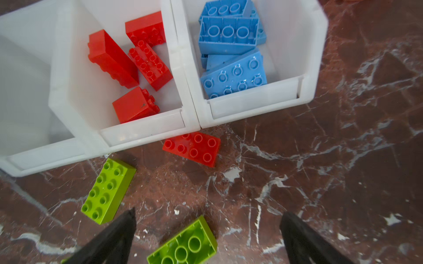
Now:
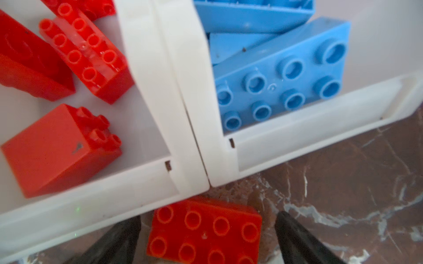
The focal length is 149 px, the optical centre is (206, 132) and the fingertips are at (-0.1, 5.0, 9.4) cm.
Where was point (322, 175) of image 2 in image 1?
[266, 130]
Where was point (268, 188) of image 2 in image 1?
[232, 133]
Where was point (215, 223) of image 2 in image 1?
[195, 137]
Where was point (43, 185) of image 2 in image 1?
[128, 119]
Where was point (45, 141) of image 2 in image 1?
[130, 101]
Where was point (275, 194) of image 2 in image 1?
[236, 137]
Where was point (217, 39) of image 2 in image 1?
[211, 57]
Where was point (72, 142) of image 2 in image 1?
[141, 103]
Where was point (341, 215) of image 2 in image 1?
[274, 154]
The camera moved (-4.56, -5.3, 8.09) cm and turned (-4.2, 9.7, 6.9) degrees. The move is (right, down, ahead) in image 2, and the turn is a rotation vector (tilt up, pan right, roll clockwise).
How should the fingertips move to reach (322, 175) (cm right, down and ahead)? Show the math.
Same point in image 1: (266, 130)
Lens distortion: small
Corrected for the turn = (266, 130) rotated by (4.2, -9.7, -6.9) degrees = (237, 114)
Parallax in x = 237 − 322 = -85 px
Pixels from centre = 237 − 206 = 31 px
Depth = (focal length × move right − pixels from centre × move ahead) / parallax = (149 × (-4.56) − 31 × 8.09) / (-85) = (-679.44 − 250.79) / (-85) = -930.23 / (-85) = 10.9 cm
Right of the camera ≈ 8.6 cm
Down from the camera ≈ 2.9 cm
Offset = (right, down, depth) − fingertips = (8.6, 2.9, 10.9) − (-0.1, 5.0, 9.4) = (8.7, -2.1, 1.5) cm
Would the fingertips close on that exact spot? no
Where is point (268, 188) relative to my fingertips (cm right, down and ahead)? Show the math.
Same point in image 1: (232, 133)
Lens distortion: small
Corrected for the turn = (232, 133) rotated by (4.2, -9.7, -6.9) degrees = (206, 121)
Parallax in y = 121 − 188 = -67 px
Pixels from centre = 121 − 132 = -11 px
Depth = (focal length × move down − pixels from centre × move ahead) / parallax = (149 × (-5.3) − (-11) × 8.09) / (-67) = (-789.7 − (-88.99)) / (-67) = -700.71 / (-67) = 10.5 cm
Right of the camera ≈ 4.4 cm
Down from the camera ≈ 3.7 cm
Offset = (right, down, depth) − fingertips = (4.4, 3.7, 10.5) − (-0.1, 5.0, 9.4) = (4.5, -1.3, 1.1) cm
Would the fingertips close on that exact spot? no
